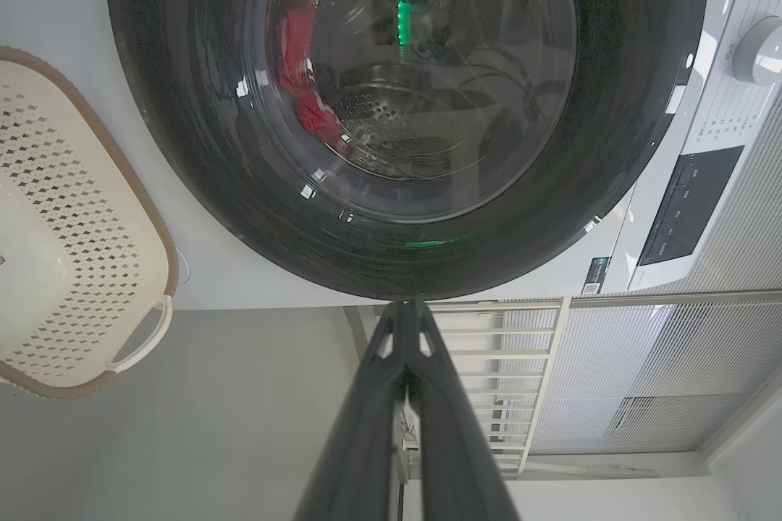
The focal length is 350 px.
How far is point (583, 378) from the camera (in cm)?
215.8
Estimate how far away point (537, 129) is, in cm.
35.8
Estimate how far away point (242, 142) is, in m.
0.366
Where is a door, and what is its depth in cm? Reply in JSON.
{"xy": [217, 181], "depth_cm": 37.2}
